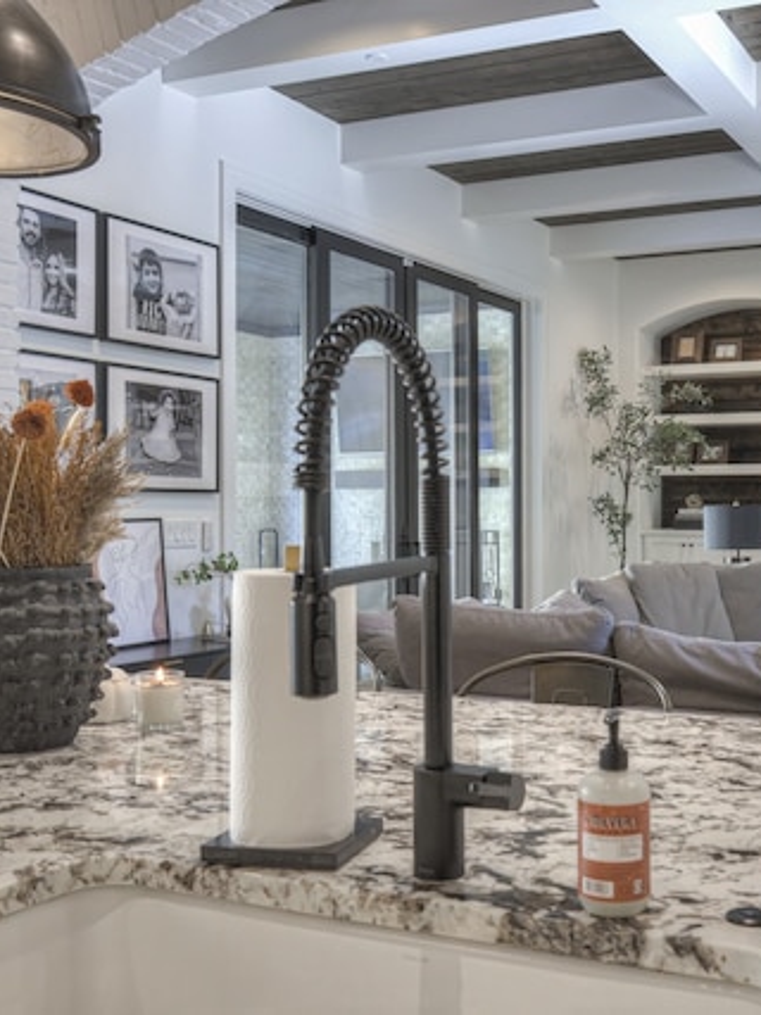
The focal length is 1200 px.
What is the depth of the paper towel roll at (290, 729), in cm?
106.1
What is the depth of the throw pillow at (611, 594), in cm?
513.7
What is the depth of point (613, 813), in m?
0.897
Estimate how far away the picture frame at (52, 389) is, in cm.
400.8
